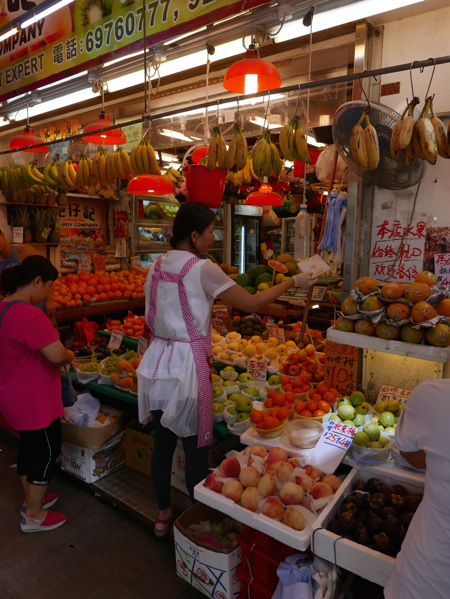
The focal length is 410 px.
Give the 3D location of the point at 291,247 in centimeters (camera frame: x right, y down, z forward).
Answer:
(170, -132, 1027)

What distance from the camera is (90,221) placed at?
7.66 m

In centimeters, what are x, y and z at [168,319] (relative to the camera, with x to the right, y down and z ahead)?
(-34, 12, 245)

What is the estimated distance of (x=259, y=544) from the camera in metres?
1.96

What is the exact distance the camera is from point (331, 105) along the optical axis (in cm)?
345

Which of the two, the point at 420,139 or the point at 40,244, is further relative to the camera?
the point at 40,244

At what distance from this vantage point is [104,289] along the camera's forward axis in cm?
641

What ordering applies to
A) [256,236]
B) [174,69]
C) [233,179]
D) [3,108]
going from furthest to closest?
1. [256,236]
2. [3,108]
3. [233,179]
4. [174,69]

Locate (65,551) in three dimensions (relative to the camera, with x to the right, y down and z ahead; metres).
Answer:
(-1.08, 1.70, 2.73)

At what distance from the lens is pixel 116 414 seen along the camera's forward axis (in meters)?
3.52

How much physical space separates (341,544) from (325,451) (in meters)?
0.56

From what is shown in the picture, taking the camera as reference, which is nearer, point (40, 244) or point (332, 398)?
point (332, 398)

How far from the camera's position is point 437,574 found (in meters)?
1.26

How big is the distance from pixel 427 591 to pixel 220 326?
3.13m

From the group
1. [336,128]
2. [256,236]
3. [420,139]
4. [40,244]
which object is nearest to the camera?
[420,139]

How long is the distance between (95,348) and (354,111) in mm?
3313

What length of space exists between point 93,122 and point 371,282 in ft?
17.2

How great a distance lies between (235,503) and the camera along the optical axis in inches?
74.9

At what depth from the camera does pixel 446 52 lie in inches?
97.9

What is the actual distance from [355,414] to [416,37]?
7.89ft

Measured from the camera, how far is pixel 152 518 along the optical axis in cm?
287

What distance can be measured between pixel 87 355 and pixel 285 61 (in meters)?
3.39

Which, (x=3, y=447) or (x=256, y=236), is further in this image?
(x=256, y=236)
